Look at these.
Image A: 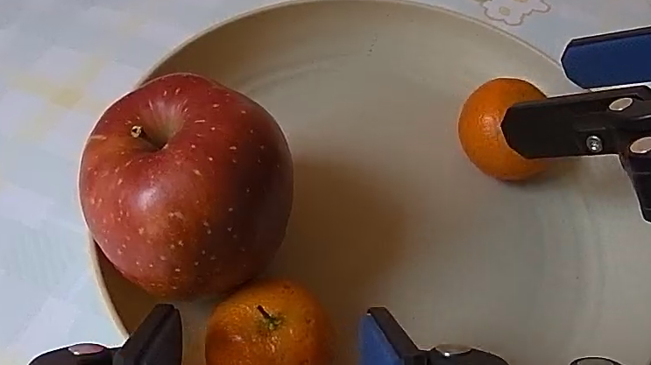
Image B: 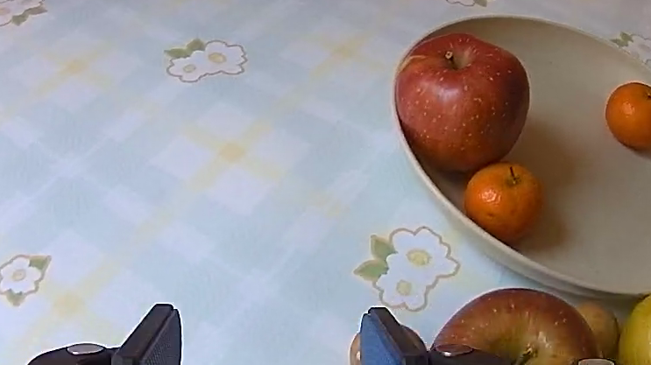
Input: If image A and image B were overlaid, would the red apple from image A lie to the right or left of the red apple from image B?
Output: Left.
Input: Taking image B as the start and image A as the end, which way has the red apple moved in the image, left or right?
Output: Left.
